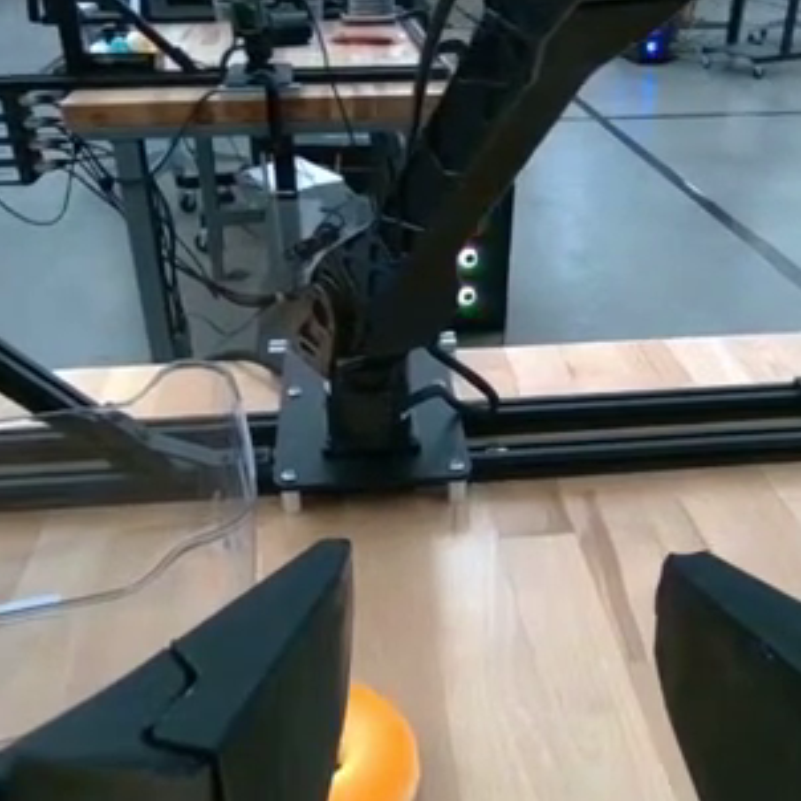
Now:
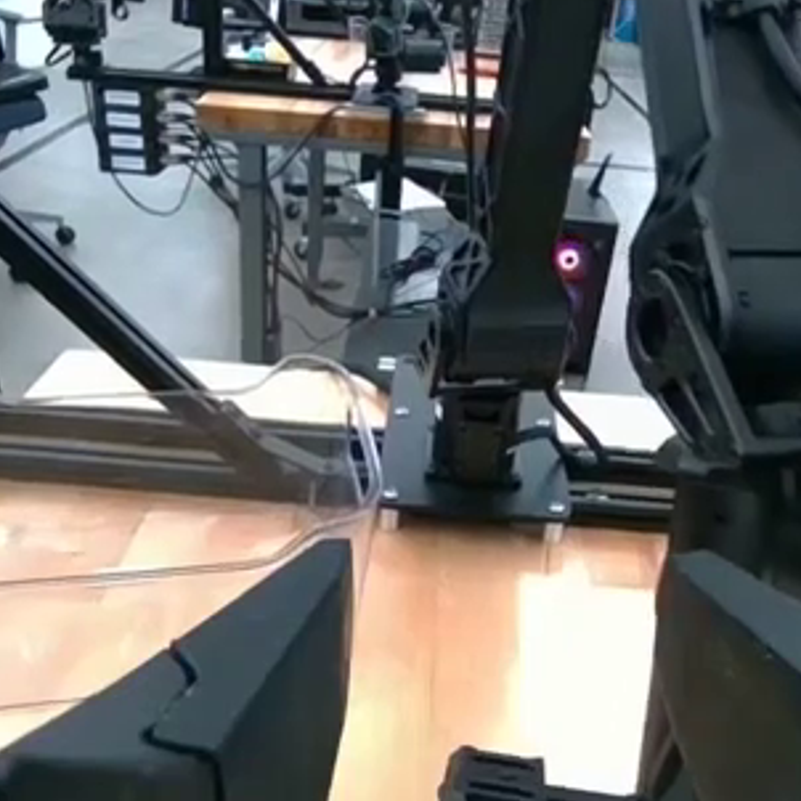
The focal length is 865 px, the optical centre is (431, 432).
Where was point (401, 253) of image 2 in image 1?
[304, 233]
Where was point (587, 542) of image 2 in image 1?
[492, 496]
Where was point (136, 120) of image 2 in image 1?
[2, 129]
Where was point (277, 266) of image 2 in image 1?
[173, 262]
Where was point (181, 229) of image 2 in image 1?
[69, 236]
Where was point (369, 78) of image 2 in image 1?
[240, 58]
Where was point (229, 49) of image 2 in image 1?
[91, 44]
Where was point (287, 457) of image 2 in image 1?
[181, 454]
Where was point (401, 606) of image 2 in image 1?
hidden
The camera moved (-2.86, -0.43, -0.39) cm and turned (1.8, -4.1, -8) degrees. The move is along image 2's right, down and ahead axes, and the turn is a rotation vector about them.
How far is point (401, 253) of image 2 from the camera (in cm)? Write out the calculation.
Match in image 1: (304, 233)
Lens distortion: small
Without the rotation = (304, 233) rotated by (-1.8, 4.1, 8) degrees = (394, 251)
Shift in x = 394 - 401 = -7 px, too small to triangulate
Depth by eye ≈ 310.6 cm
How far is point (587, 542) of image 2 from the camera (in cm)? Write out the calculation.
Match in image 1: (492, 496)
Lens distortion: small
Without the rotation = (492, 496) rotated by (-1.8, 4.1, 8) degrees = (543, 536)
Shift in x = 543 - 587 = -44 px
Pixels from centre = 543 - 431 = 112 px
Depth = (focal length · move right - pixels from centre · move ahead) / shift = (865 · (-2.86) - 112 · (-0.39)) / (-44) = (-2473.9 - (-43.68)) / (-44) = -2430.22 / (-44) = 55.2 cm
